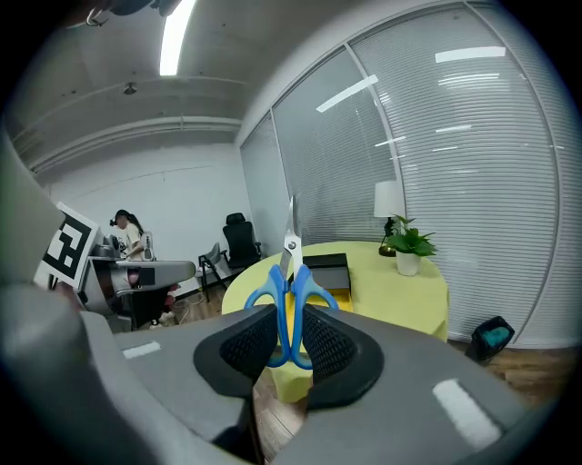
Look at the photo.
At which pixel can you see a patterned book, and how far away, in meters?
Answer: I'd need a view that shows the patterned book, and this one doesn't.
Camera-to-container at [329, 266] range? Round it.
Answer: 0.51 m
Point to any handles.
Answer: [303, 289]
